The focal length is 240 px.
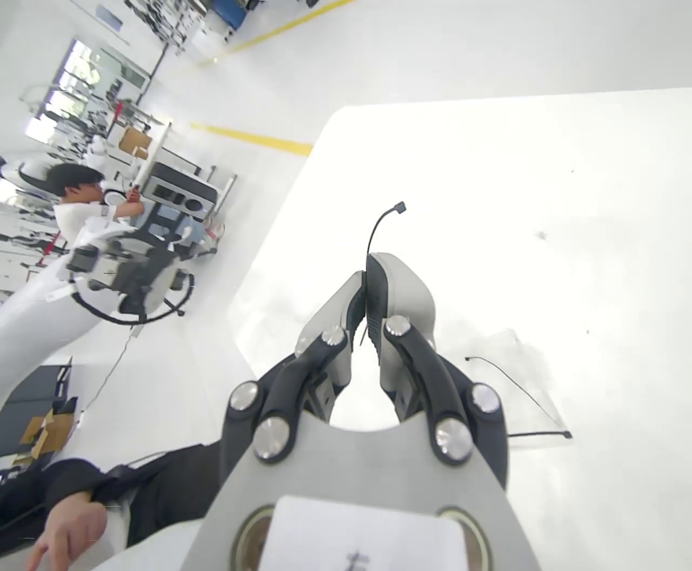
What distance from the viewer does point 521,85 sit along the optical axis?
112.1 cm

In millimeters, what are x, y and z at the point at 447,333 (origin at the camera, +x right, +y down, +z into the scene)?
(100, 82, 297)

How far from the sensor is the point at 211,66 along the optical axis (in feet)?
13.98

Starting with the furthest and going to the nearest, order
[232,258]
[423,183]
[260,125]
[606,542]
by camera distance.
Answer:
1. [260,125]
2. [232,258]
3. [423,183]
4. [606,542]

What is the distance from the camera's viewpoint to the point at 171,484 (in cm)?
69.1

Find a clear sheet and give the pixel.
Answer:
(503, 351)

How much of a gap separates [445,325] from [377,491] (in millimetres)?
269

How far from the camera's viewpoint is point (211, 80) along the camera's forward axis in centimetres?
404.9

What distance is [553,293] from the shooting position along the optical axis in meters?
0.25

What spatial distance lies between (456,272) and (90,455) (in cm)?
409.2

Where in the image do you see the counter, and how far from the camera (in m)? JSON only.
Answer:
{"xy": [540, 161], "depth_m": 0.298}

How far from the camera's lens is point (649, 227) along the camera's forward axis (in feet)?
0.74

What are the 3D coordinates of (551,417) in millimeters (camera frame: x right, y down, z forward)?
(172, 140, 225)

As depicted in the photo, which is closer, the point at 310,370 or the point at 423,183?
the point at 310,370

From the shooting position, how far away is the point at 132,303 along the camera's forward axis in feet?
0.86

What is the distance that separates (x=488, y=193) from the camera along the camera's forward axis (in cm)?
32.3

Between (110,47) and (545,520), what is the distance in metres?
7.60

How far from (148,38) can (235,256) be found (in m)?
5.80
